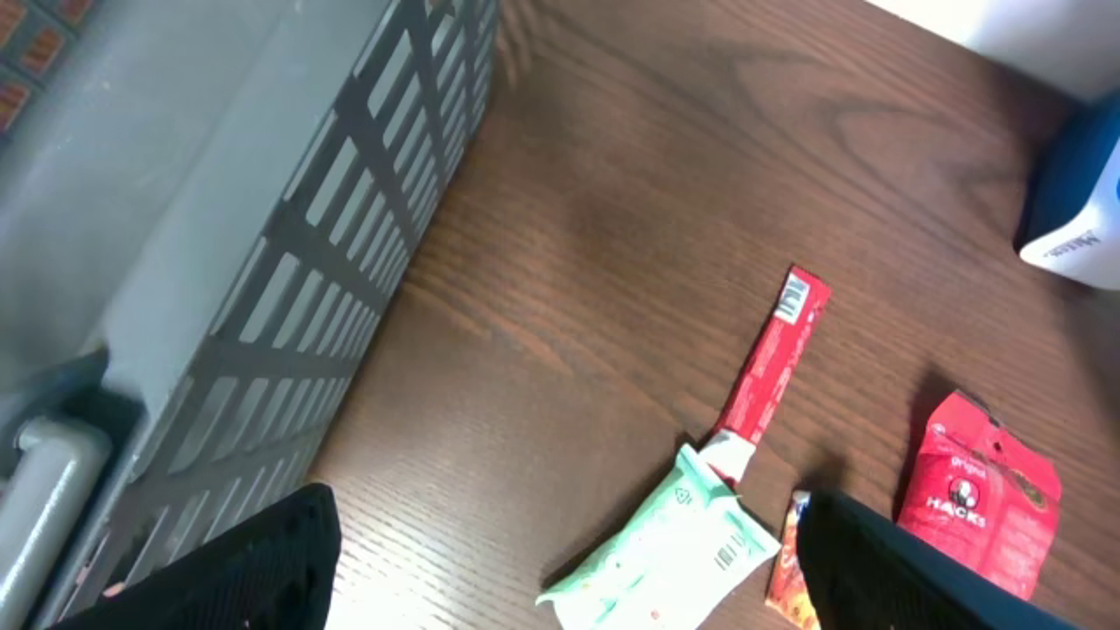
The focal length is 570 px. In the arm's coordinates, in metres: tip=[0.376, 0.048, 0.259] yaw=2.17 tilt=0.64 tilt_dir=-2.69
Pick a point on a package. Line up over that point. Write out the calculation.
Package: pixel (655, 578)
Spot straight below the gripper: (514, 442)
Offset right in the picture ≈ 0.083 m
Offset up in the picture ≈ -0.076 m
Picture right, in the arm's axes = (cos(yaw), sin(yaw)) = (cos(2.17), sin(2.17)) = (-0.564, 0.826)
Picture up, in the arm's axes = (-sin(yaw), cos(yaw)) = (-0.826, -0.564)
Move = offset right × picture right + offset up × picture up = 0.083 × (-0.564, 0.826) + (-0.076) × (-0.826, -0.564) = (0.016, 0.111) m
Target = tip + move = (0.376, 0.048) + (0.016, 0.111) = (0.392, 0.159) m
Distance to move = √(0.016² + 0.111²) = 0.112 m
Lined up already (within 0.02 m)? 0.112 ≥ 0.02, so no
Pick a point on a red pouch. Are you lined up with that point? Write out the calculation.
Red pouch: pixel (986, 487)
Spot straight below the gripper: (514, 442)
Offset right in the picture ≈ 0.281 m
Offset up in the picture ≈ -0.023 m
Picture right, in the arm's axes = (cos(yaw), sin(yaw)) = (cos(2.17), sin(2.17)) = (-0.564, 0.826)
Picture up, in the arm's axes = (-sin(yaw), cos(yaw)) = (-0.826, -0.564)
Move = offset right × picture right + offset up × picture up = 0.281 × (-0.564, 0.826) + (-0.023) × (-0.826, -0.564) = (-0.139, 0.245) m
Target = tip + move = (0.376, 0.048) + (-0.139, 0.245) = (0.237, 0.293) m
Distance to move = √((-0.139)² + 0.245²) = 0.282 m
Lined up (within 0.02 m)? 0.282 ≥ 0.02, so no
